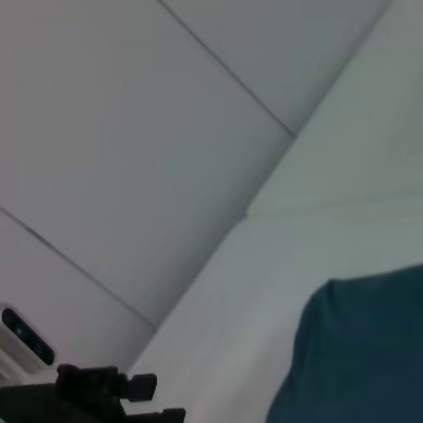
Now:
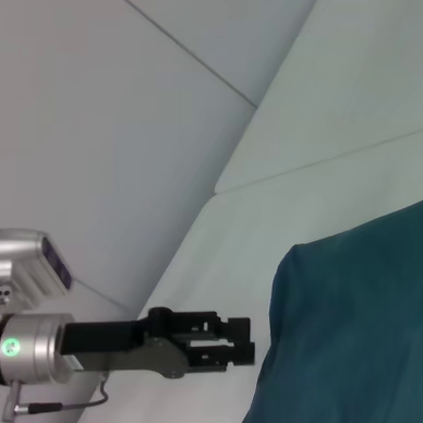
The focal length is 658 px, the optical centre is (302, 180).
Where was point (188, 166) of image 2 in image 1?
[221, 187]
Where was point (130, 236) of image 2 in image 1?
[158, 249]
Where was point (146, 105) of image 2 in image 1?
[189, 124]
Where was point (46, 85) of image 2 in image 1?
[98, 95]
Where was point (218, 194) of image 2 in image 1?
[249, 218]
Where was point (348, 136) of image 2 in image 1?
[387, 179]
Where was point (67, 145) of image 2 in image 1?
[110, 154]
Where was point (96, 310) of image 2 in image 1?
[117, 318]
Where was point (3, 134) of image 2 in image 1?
[52, 137]
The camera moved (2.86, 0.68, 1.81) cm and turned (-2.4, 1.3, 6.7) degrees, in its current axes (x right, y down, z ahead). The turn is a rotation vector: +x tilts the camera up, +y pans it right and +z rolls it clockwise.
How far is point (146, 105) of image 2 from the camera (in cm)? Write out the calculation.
In image 1: (189, 124)
Lens distortion: small
Corrected for the turn = (189, 124) rotated by (2.4, -1.3, -6.7) degrees = (166, 110)
Disparity in x = 166 - 146 = 20 px
Pixels from centre = 166 - 302 = -136 px
Depth = (focal length * move right - pixels from centre * move ahead) / disparity = (658 * 2.86 - (-136) * 1.81) / 20 = (1881.88 - (-246.16)) / 20 = 2128.04 / 20 = 106.4 cm
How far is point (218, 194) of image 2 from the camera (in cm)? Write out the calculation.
In image 1: (249, 218)
Lens distortion: small
Corrected for the turn = (249, 218) rotated by (2.4, -1.3, -6.7) degrees = (237, 197)
Disparity in x = 237 - 218 = 19 px
Pixels from centre = 237 - 302 = -65 px
Depth = (focal length * move right - pixels from centre * move ahead) / disparity = (658 * 2.86 - (-65) * 1.81) / 19 = (1881.88 - (-117.65)) / 19 = 1999.53 / 19 = 105.2 cm
